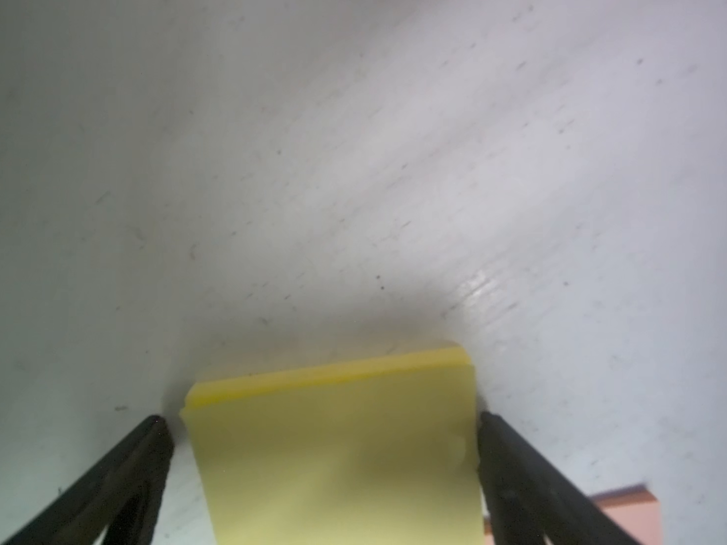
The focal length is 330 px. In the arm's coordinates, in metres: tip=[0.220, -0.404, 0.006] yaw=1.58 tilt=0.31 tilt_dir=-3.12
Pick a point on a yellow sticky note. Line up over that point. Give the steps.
Yellow sticky note: at (335, 453)
Going straight down, the gripper lands at: (332, 432)
Offset right in the picture ≈ 0.001 m
Offset up in the picture ≈ 0.004 m
Picture right, in the arm's axes = (cos(yaw), sin(yaw)) = (cos(1.58), sin(1.58)) = (-0.009, 1.000)
Picture up, in the arm's axes = (-sin(yaw), cos(yaw)) = (-1.000, -0.009)
Move = offset right × picture right + offset up × picture up = 0.001 × (-0.009, 1.000) + 0.004 × (-1.000, -0.009) = (-0.004, 0.001) m
Target = tip + move = (0.220, -0.404) + (-0.004, 0.001) = (0.216, -0.403) m
Length of the move = √((-0.004)² + 0.001²) = 0.004 m
Lined up to begin with (within 0.02 m)? 0.004 < 0.02, so yes
